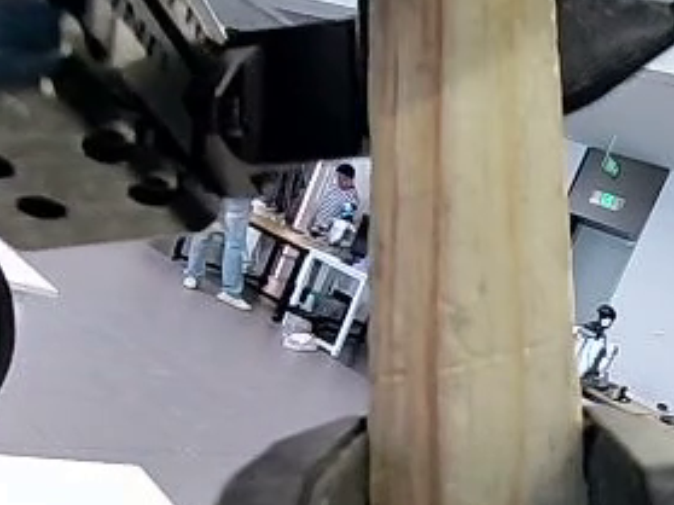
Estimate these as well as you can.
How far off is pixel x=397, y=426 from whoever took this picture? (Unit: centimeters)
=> approx. 9.3 cm
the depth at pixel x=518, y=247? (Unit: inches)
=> approx. 3.9 in
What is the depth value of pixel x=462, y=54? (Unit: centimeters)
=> approx. 10.8 cm
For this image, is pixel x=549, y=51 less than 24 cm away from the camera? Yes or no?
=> yes
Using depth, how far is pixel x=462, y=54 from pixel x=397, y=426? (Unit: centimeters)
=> approx. 5.4 cm
